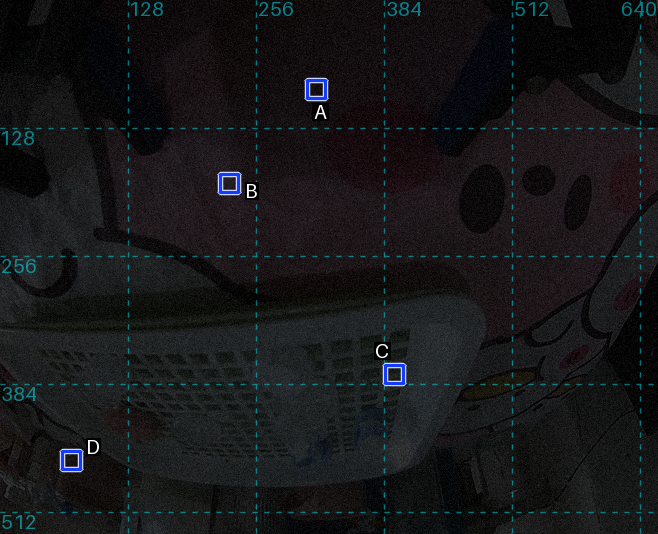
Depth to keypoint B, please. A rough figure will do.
Approx. 12 cm.
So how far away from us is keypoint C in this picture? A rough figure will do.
Approx. 19 cm.
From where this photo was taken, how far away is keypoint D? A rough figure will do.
Approx. 26 cm.
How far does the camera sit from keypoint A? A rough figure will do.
Approx. 10 cm.
